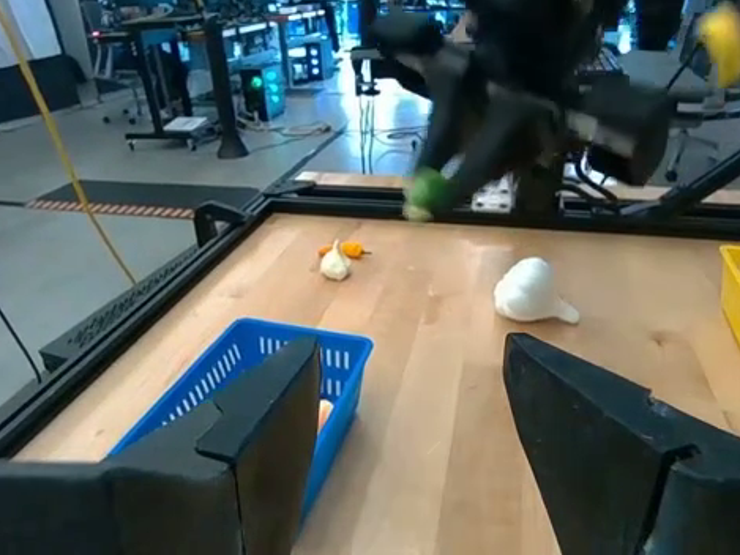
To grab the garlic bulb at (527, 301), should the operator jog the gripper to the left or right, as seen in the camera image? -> Right
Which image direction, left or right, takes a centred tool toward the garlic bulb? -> Right
